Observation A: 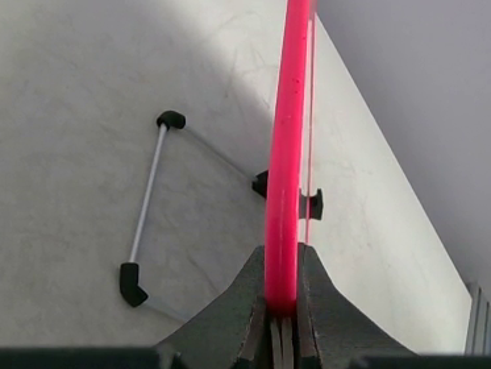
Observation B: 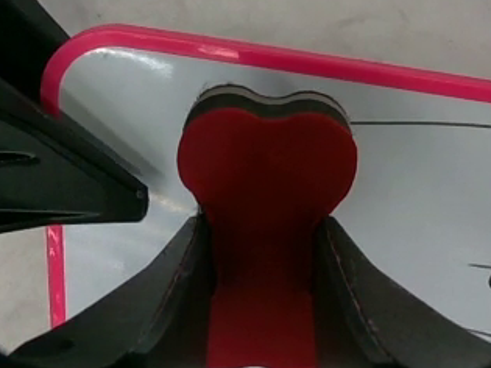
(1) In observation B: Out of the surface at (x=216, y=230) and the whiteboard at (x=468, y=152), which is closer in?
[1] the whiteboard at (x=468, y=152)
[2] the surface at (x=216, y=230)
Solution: 2
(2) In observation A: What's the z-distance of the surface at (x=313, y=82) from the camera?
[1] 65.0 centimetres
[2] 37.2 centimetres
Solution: 1
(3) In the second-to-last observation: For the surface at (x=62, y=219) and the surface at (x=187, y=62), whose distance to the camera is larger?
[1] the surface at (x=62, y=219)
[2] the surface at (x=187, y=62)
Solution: 2
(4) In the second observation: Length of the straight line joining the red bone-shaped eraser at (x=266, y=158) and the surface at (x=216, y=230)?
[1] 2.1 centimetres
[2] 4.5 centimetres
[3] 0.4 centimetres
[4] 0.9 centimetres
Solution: 1
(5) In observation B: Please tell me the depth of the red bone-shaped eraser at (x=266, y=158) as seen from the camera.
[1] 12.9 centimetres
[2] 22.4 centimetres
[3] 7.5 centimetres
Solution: 1
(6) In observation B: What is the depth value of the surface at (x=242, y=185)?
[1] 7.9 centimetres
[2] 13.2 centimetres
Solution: 2
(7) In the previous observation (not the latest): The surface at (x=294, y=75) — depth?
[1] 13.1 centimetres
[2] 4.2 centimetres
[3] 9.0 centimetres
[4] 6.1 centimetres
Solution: 1
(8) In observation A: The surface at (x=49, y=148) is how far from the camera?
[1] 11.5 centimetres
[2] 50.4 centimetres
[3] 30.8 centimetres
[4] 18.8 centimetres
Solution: 3
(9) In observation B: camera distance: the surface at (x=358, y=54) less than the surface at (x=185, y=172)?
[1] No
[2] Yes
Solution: 1
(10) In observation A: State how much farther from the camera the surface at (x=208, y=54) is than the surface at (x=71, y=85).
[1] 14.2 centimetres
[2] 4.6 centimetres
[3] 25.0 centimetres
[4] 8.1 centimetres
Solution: 1
